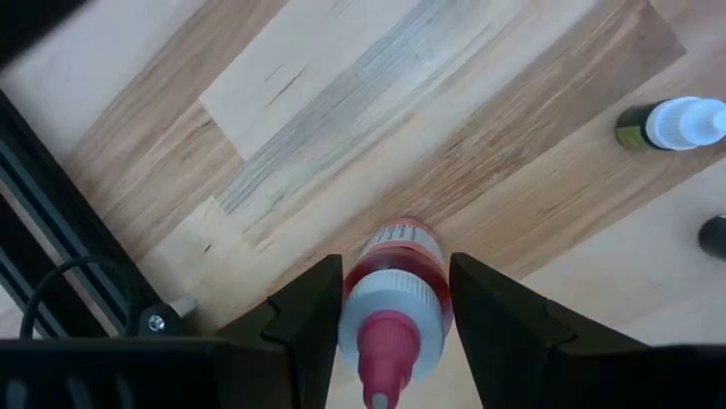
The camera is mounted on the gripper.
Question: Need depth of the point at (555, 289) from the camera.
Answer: 0.175 meters

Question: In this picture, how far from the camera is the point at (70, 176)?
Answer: 0.232 meters

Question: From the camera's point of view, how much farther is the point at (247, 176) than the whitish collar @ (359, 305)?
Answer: 0.108 meters

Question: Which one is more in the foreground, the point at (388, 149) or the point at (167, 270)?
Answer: the point at (388, 149)

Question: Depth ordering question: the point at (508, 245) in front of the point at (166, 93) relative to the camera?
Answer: yep

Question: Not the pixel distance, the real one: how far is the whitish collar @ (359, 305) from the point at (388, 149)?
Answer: 0.103 meters

